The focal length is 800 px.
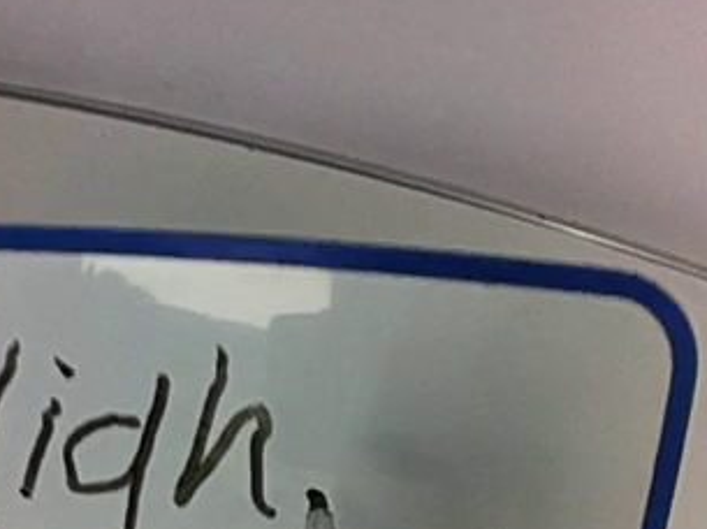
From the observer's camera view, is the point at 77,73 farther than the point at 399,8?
Yes

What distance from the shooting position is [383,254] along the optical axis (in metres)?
0.172

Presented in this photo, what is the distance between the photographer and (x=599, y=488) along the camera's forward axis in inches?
6.95

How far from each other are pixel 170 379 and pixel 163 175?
38.5cm

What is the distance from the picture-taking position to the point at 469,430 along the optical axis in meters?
0.176

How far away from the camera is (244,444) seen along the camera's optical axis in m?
0.176

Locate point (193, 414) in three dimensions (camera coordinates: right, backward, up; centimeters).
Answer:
(-3.6, -17.5, -3.3)

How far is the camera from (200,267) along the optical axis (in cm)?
17.2

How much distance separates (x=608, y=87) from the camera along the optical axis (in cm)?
49.1

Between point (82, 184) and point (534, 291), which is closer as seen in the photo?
point (534, 291)

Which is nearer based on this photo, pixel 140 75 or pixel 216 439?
pixel 216 439

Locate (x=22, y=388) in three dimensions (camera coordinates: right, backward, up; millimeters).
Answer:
(-78, -175, -28)

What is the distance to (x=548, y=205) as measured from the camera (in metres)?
0.563

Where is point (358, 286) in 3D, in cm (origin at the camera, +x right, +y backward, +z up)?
(0.1, -17.3, -0.5)

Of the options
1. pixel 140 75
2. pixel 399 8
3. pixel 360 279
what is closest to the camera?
pixel 360 279

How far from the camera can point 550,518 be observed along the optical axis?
0.582ft

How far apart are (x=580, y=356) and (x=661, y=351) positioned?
20 millimetres

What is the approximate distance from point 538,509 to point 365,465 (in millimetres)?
43

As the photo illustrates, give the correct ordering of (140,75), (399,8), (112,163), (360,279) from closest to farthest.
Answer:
(360,279)
(399,8)
(112,163)
(140,75)

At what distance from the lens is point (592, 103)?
1.647 ft

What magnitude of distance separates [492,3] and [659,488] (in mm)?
380

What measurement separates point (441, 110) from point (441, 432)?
1.322 ft
